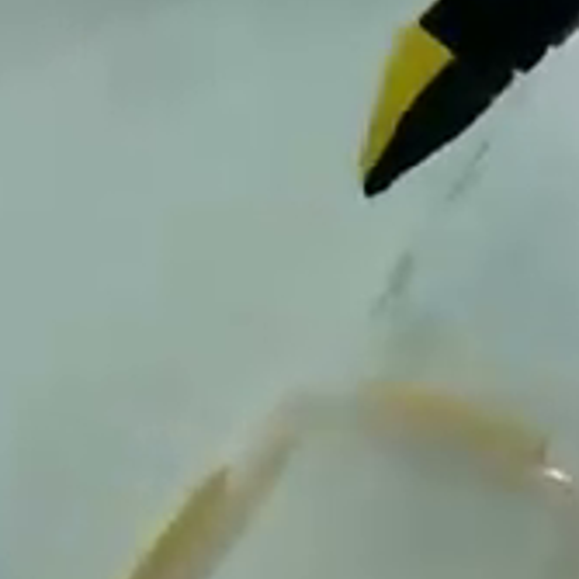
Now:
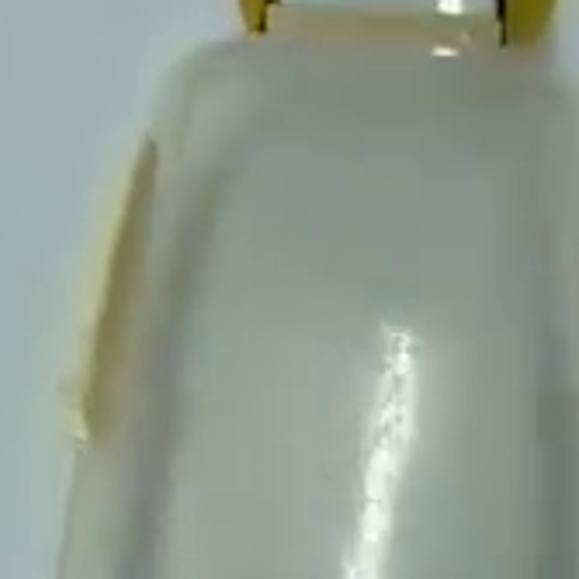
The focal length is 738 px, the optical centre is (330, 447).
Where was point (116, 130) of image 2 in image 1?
[232, 387]
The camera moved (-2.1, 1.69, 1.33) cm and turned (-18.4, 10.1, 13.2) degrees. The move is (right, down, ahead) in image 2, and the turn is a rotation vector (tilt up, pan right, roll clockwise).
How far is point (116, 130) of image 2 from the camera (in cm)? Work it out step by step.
Same point in image 1: (232, 387)
Lens distortion: too large to triangulate
Depth by eye ~ 21.6 cm
